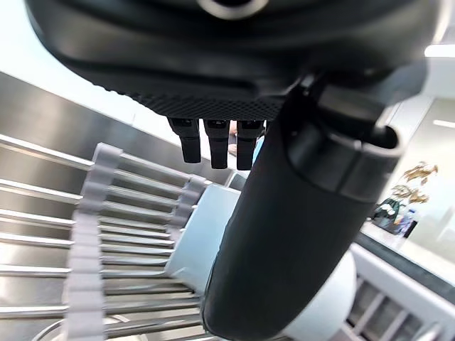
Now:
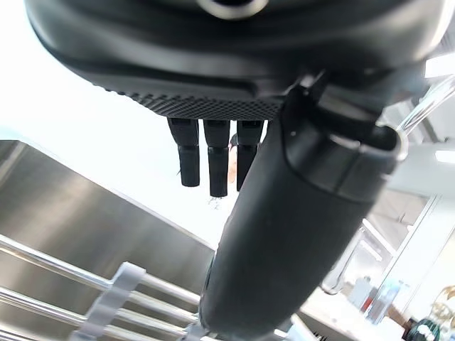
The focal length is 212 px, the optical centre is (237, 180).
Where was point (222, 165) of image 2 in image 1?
moved
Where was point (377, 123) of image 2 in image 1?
on the gripper
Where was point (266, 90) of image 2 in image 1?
on the gripper
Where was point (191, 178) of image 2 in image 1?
moved
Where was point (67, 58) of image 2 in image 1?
on the gripper
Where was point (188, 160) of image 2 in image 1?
moved
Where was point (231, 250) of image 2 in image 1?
on the gripper
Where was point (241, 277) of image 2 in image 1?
on the gripper
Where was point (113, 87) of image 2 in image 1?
on the gripper
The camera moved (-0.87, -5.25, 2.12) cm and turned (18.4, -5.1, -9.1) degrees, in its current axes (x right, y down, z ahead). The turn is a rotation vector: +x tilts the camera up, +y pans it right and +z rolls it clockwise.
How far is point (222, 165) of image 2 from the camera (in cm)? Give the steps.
Match in image 1: it moved, so can't triangulate
Depth ≈ 14.4 cm
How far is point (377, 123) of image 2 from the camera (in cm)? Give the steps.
Match in image 1: it moves with the camera, so can't triangulate
Depth ≈ 4.9 cm
